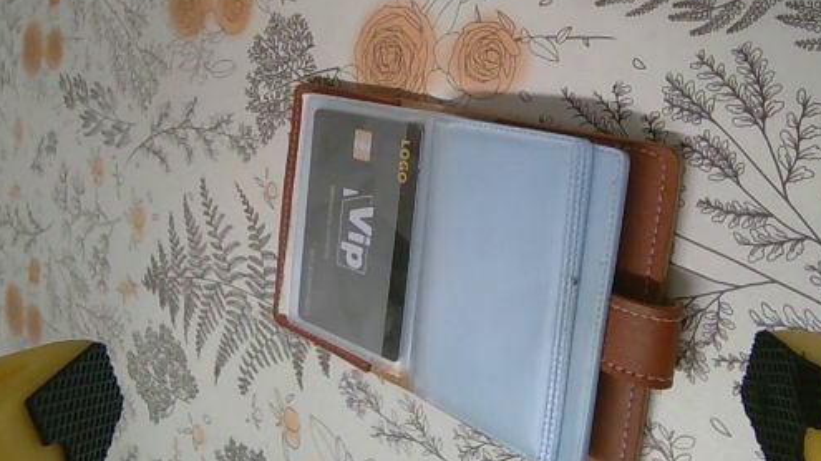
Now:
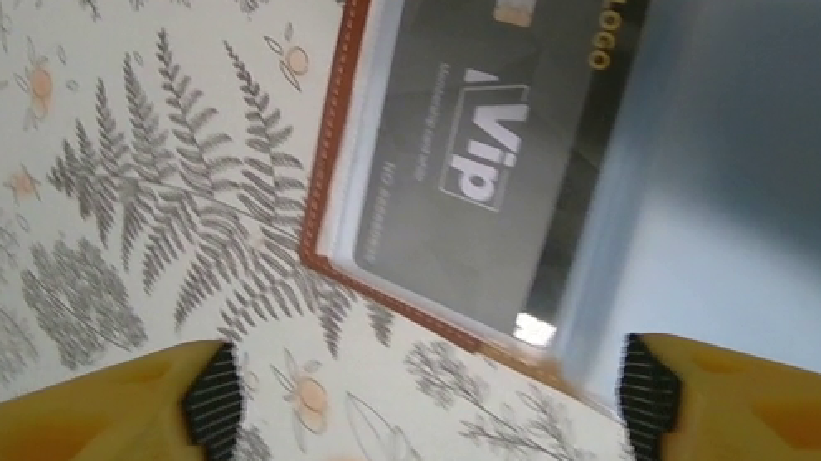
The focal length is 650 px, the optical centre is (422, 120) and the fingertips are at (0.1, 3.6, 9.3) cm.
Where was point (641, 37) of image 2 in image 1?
[419, 162]
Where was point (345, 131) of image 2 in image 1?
[289, 232]
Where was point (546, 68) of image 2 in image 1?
[379, 184]
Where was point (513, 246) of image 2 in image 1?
[375, 295]
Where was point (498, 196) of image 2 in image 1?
[364, 264]
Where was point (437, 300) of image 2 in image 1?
[343, 337]
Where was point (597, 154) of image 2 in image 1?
[408, 233]
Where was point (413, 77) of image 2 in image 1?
[319, 195]
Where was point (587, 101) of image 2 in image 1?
[400, 202]
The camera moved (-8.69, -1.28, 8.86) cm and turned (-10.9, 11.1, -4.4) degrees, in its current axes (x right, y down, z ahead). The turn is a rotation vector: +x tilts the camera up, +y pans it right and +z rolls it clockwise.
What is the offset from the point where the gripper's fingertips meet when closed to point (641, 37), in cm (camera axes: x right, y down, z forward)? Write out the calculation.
In image 1: (419, 162)
Lens distortion: small
Corrected for the turn = (419, 162) rotated by (10.9, -11.1, 4.4) degrees = (292, 32)
Parallax in x = 292 - 641 = -349 px
Pixels from centre = 292 - 422 = -130 px
Depth = (focal length * move right - pixels from centre * move ahead) / parallax = (650 * (-8.69) - (-130) * 8.86) / (-349) = (-5648.5 - (-1151.8)) / (-349) = -4496.7 / (-349) = 12.9 cm
Right of the camera = (x - centre x) * depth / focal length = (641 - 422) * 12.9 / 650 = 4.3 cm
Down from the camera = (y - centre y) * depth / focal length = (37 - 120) * 12.9 / 650 = -1.6 cm
Offset = (right, down, depth) - fingertips = (4.3, -1.6, 12.9) - (0.1, 3.6, 9.3) = (4.2, -5.2, 3.6) cm
Between the fingers? no
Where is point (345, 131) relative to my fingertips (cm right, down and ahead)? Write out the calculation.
In image 1: (289, 232)
Lens distortion: small
Corrected for the turn = (289, 232) rotated by (10.9, -11.1, 4.4) degrees = (149, 94)
Parallax in x = 149 - 345 = -196 px
Pixels from centre = 149 - 422 = -273 px
Depth = (focal length * move right - pixels from centre * move ahead) / parallax = (650 * (-8.69) - (-273) * 8.86) / (-196) = (-5648.5 - (-2418.78)) / (-196) = -3229.72 / (-196) = 16.5 cm
Right of the camera = (x - centre x) * depth / focal length = (345 - 422) * 16.5 / 650 = -2.0 cm
Down from the camera = (y - centre y) * depth / focal length = (131 - 120) * 16.5 / 650 = 0.3 cm
Offset = (right, down, depth) - fingertips = (-2.0, 0.3, 16.5) - (0.1, 3.6, 9.3) = (-2.1, -3.3, 7.2) cm
Between the fingers? no
